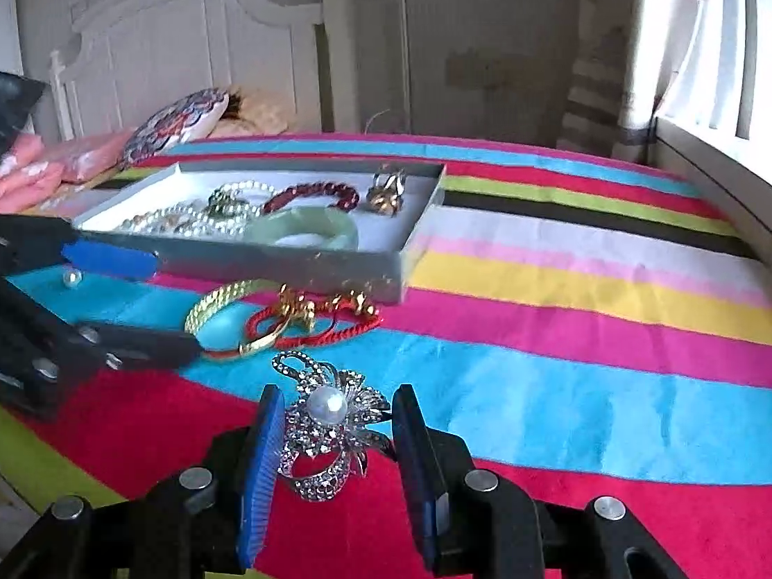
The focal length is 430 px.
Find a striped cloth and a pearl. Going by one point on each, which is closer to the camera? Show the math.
Striped cloth: at (586, 322), depth ~ 20.6 cm
Pearl: at (328, 407), depth ~ 12.4 cm
Depths: 12.4 < 20.6
Answer: pearl
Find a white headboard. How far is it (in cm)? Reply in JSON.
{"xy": [193, 26], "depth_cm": 123.3}
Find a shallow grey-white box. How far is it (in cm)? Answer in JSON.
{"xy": [320, 270], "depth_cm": 23.6}
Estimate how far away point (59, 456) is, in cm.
15.6
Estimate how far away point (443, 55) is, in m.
1.045
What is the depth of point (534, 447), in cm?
14.7
